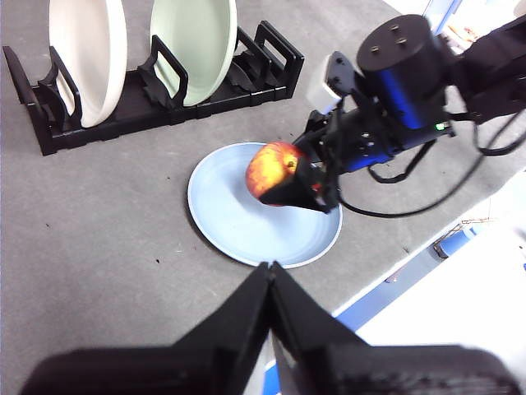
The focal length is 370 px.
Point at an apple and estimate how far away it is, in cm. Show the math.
Pixel: (274, 162)
Opposite edges: (249, 189), (293, 145)
Apparent span = sqrt((293 - 249)^2 + (189 - 145)^2) = 62 px
Physical span: about 7.2 cm
Distance = focal length * physical span / apparent span = 370 * 7.2 / 62 = 43.0 cm
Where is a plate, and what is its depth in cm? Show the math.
Pixel: (255, 232)
Opposite edges: (200, 163), (317, 258)
Apparent span = sqrt((317 - 200)^2 + (258 - 163)^2) = 151 px
Physical span: about 19.4 cm
Distance = focal length * physical span / apparent span = 370 * 19.4 / 151 = 47.5 cm
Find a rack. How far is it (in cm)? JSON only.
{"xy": [258, 78], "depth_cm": 61.4}
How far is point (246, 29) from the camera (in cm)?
76.3
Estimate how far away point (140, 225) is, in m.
0.43
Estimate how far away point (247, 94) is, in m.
0.60
